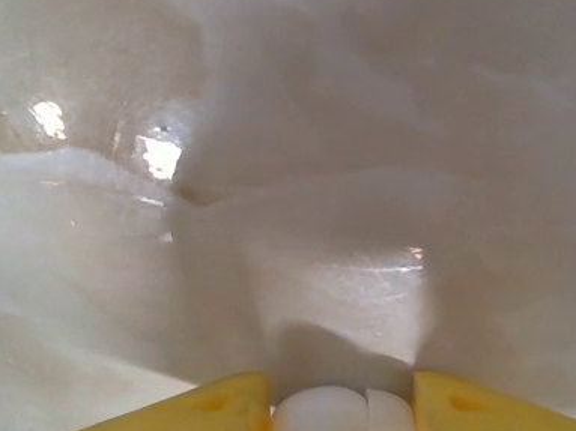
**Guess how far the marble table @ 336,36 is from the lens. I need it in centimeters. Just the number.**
6.4

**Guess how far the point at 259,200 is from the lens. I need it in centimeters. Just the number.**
7.8

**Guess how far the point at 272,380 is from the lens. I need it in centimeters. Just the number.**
9.6

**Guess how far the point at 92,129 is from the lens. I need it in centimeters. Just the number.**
7.6

